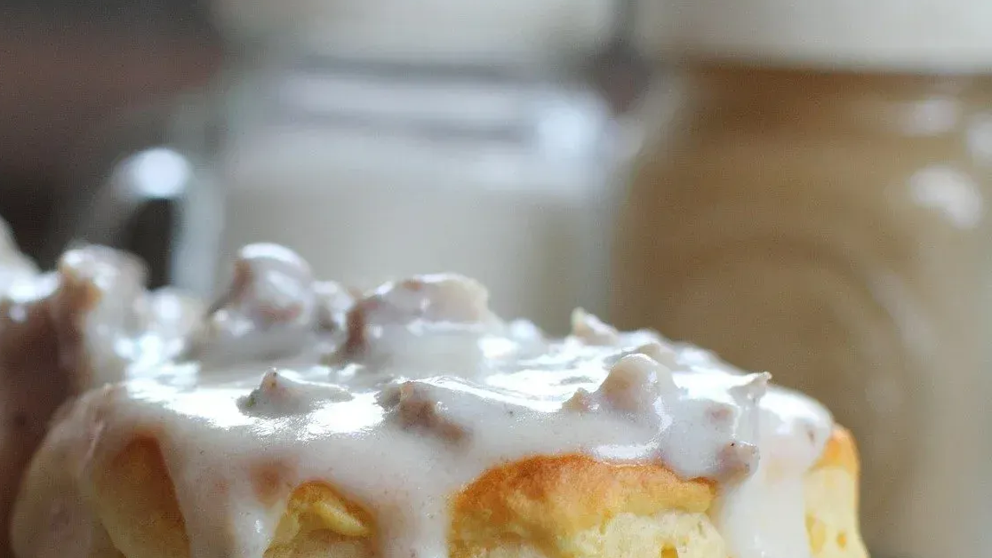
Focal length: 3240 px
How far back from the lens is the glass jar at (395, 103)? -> 445 millimeters
